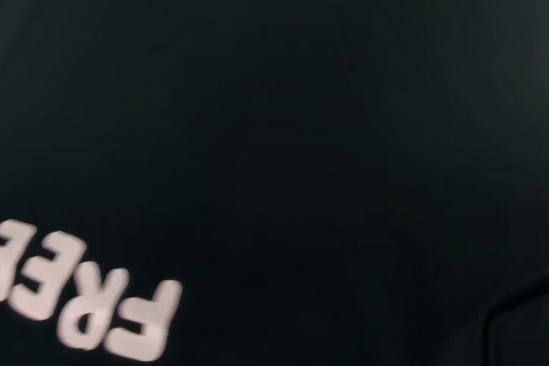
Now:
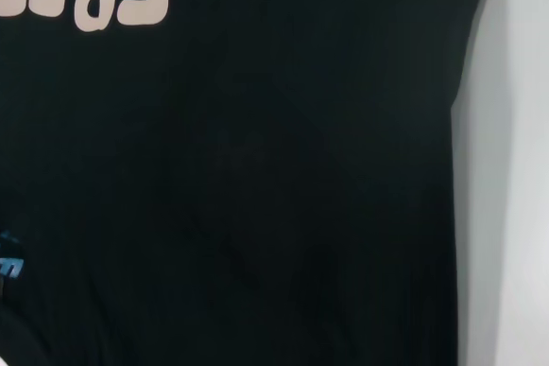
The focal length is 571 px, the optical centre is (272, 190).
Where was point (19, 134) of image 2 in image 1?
out of view
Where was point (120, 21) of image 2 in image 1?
[111, 348]
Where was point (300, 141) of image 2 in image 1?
out of view
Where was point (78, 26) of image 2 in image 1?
[63, 340]
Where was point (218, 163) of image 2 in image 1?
out of view
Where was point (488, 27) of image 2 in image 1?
out of view
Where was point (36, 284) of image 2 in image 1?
out of view
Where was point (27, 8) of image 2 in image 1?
[8, 301]
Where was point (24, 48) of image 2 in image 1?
out of view
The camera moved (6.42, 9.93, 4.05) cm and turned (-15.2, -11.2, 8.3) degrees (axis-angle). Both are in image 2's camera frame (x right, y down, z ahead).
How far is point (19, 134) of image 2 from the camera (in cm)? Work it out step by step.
In image 1: out of view, so can't triangulate
Estimated depth ≈ 34.2 cm
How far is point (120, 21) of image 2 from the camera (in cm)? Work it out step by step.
In image 1: (111, 348)
Lens distortion: small
With the camera's turn undone = (111, 348) rotated by (15.2, 11.2, -8.3) degrees = (243, 202)
Shift in y = 202 - 21 = 181 px
Pixels from centre = 202 - 190 = 12 px
Depth = (focal length × move down - pixels from centre × move ahead) / shift = (571 × 9.93 - 12 × 4.05) / 181 = (5670.03 - 48.6) / 181 = 5621.43 / 181 = 31.1 cm
